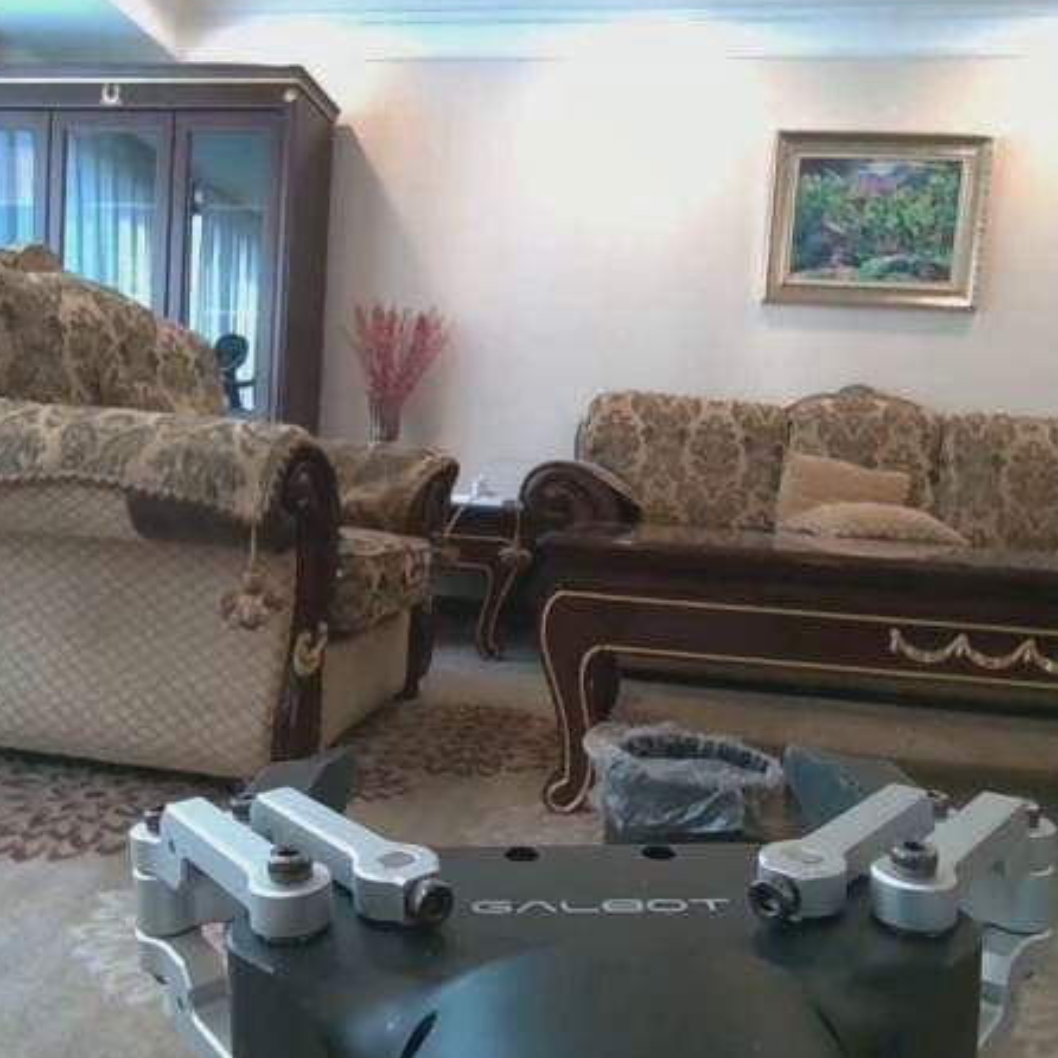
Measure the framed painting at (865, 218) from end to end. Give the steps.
Real size ≈ 78.5 cm
Edge pixels: (772, 216), (983, 222)
Size in pixels = sqrt((983 - 772)^2 + (222 - 216)^2) = 211 px
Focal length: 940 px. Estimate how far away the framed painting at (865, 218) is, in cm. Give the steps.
Depth = focal length * real size / size in pixels = 940 * 78.5 / 211 = 349.7 cm
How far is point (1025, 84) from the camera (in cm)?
347.6
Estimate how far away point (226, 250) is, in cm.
361.2
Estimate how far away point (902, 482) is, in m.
3.296
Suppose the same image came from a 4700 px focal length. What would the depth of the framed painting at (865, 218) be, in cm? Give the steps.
Depth = focal length * real size / size in pixels = 4700 * 78.5 / 211 = 1748.6 cm
